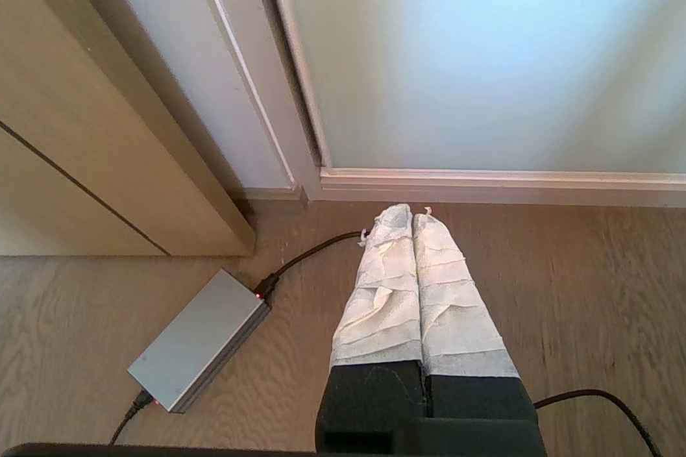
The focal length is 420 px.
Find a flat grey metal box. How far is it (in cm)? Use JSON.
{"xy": [198, 341], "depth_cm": 66.9}
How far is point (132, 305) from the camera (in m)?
0.757
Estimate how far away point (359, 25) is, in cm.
48.6
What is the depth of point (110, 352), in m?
0.723
